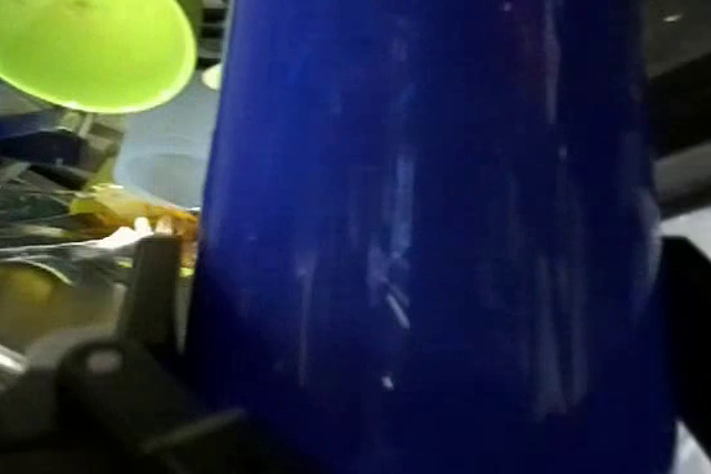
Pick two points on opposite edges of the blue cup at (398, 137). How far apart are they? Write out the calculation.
Physical size ≈ 6.4 cm
Endpoints: (212, 142), (641, 131)
Size in the image = sqrt((641 - 212)^2 + (142 - 131)^2) = 429 px
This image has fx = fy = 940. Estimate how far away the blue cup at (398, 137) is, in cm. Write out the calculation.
Distance = focal length * physical size / size in the image = 940 * 6.4 / 429 = 14.0 cm
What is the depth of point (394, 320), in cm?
12.1
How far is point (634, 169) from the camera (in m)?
0.136
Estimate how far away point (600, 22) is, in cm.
14.0
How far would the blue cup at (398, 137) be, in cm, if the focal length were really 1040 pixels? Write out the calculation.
Distance = focal length * physical size / size in the image = 1040 * 6.4 / 429 = 15.5 cm
